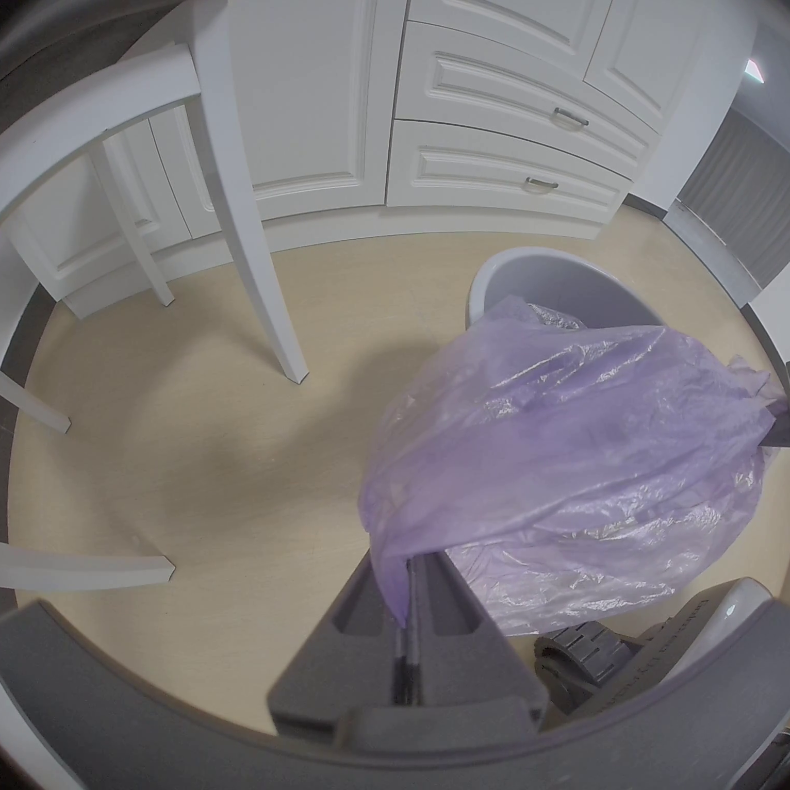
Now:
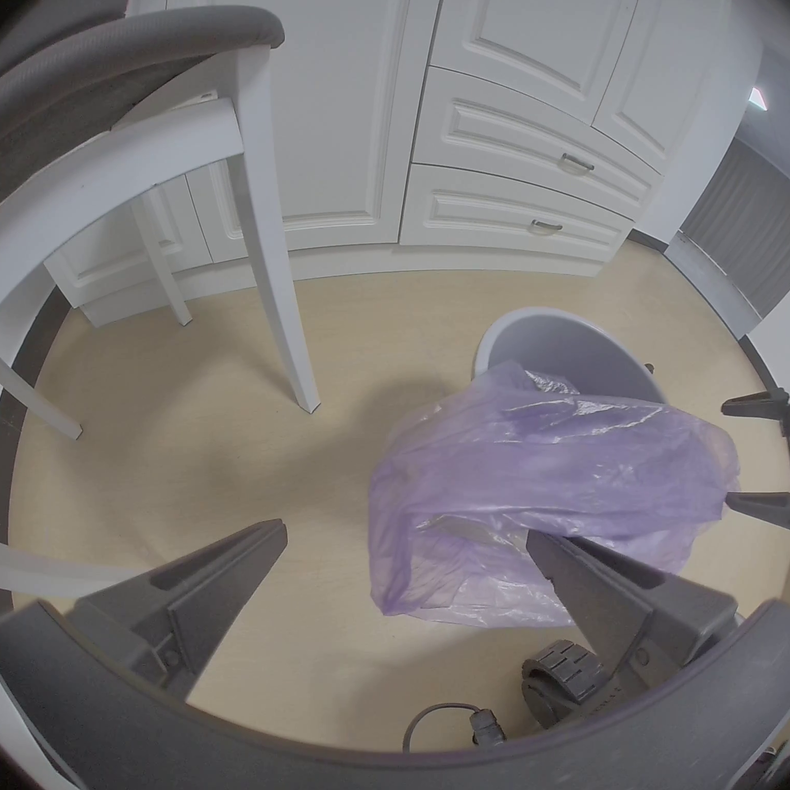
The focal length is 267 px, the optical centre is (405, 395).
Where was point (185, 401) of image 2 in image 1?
[170, 382]
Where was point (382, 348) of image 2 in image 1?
[373, 313]
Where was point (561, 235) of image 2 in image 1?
[557, 194]
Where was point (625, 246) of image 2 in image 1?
[623, 210]
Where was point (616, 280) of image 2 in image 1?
[616, 243]
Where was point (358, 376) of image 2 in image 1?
[347, 342]
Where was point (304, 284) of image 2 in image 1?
[288, 253]
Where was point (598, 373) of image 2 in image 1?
[605, 322]
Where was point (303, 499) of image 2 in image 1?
[294, 474]
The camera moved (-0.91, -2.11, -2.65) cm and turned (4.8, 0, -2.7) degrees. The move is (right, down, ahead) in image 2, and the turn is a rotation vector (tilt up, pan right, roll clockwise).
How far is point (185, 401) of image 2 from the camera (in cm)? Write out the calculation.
In image 1: (170, 382)
Lens distortion: too large to triangulate
Depth by eye ≈ 38.2 cm
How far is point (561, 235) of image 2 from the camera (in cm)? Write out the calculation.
In image 1: (557, 194)
Lens distortion: too large to triangulate
Depth by eye ≈ 62.4 cm
